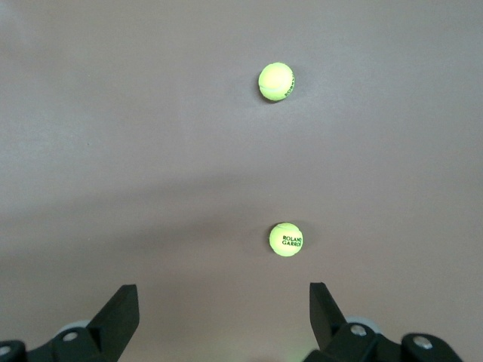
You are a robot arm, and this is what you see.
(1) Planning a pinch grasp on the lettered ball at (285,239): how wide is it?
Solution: 68 mm.
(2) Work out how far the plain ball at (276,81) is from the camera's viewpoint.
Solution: 526 mm.
